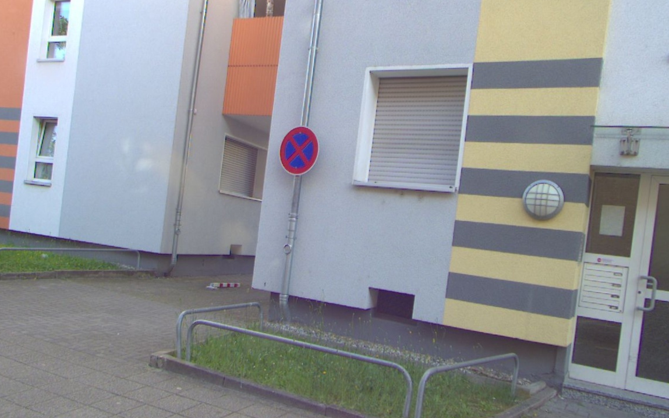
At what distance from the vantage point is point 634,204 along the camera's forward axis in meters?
6.07

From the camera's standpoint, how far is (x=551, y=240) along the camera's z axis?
233 inches

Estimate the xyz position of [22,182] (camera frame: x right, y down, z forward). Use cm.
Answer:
(-739, -61, 1329)

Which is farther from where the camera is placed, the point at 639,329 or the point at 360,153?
the point at 360,153

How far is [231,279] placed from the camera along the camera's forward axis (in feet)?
44.3

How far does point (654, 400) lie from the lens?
18.6 ft

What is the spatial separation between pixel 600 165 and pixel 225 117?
9.30 metres

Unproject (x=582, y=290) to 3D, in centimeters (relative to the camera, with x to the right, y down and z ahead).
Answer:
(260, 83, 617)

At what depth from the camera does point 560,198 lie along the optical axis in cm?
589

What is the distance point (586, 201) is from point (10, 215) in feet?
41.6

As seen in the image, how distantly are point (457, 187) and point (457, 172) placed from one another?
0.34m

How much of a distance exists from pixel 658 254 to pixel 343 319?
343cm

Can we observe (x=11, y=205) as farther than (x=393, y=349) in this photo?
Yes

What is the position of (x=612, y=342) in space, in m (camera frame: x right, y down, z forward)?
(2.85, 1.32, 6.00)

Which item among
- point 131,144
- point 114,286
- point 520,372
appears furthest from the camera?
point 131,144

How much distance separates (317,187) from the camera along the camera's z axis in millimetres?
7207

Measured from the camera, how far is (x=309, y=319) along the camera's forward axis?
23.9 feet

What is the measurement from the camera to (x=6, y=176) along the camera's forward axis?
13.5 m

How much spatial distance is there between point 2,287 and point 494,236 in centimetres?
731

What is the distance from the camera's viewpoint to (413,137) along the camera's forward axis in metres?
7.01

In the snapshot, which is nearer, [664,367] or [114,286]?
[664,367]

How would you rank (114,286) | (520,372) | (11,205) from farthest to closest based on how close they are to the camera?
(11,205)
(114,286)
(520,372)

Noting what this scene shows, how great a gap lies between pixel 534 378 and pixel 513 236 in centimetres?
143
